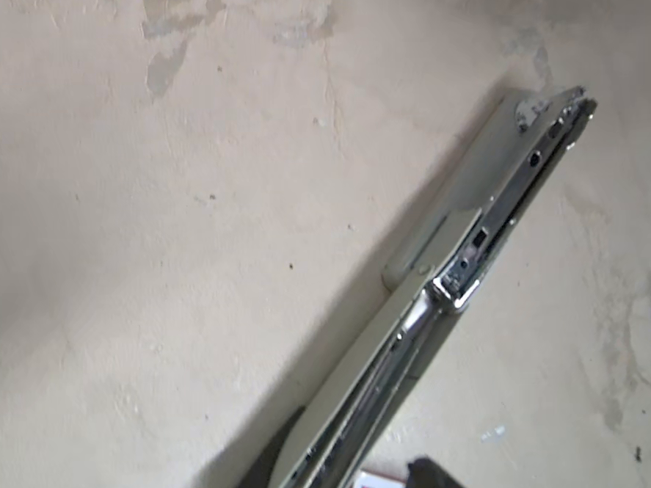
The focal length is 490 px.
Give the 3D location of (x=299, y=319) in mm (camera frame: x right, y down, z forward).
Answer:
(-15, 33, 244)

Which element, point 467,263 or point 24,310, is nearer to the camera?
point 24,310

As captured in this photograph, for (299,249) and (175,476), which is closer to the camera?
(175,476)

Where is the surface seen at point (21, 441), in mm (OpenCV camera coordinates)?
(-116, 73, 171)

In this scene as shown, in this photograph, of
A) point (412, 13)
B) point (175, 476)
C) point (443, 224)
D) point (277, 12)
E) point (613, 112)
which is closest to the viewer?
point (175, 476)

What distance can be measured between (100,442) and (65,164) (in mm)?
110

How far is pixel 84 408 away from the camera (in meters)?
0.19

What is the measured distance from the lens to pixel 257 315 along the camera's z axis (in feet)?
0.76

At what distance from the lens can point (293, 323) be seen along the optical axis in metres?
0.24

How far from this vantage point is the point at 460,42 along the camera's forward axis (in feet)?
1.07

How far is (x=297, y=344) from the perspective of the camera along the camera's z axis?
241 mm

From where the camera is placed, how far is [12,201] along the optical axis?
0.585ft

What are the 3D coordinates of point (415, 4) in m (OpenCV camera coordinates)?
(0.048, -0.133, 0.313)

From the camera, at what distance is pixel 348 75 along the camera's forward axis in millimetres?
280

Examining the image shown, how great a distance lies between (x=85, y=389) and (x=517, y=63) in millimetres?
306

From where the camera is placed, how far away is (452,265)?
0.856ft

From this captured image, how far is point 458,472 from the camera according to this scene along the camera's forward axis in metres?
0.28

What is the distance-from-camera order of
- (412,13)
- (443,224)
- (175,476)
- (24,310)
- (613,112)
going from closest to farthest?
1. (24,310)
2. (175,476)
3. (443,224)
4. (412,13)
5. (613,112)

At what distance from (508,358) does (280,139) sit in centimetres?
16.1

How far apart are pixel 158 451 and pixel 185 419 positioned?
1.6cm

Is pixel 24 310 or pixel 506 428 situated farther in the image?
pixel 506 428

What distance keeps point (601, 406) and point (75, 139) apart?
1.004ft

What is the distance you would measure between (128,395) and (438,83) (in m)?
0.23
